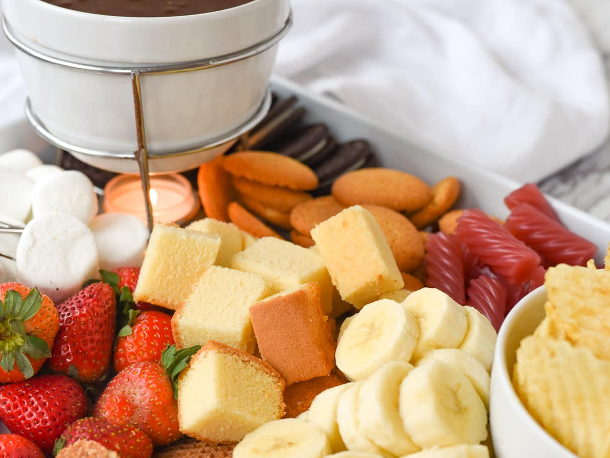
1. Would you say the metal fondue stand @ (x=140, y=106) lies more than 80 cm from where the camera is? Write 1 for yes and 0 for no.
0
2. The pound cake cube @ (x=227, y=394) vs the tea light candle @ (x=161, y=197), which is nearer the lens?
pound cake cube
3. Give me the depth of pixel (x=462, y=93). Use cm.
64.2
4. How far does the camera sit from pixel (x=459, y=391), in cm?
36.5
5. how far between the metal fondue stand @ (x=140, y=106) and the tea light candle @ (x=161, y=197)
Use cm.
10.0
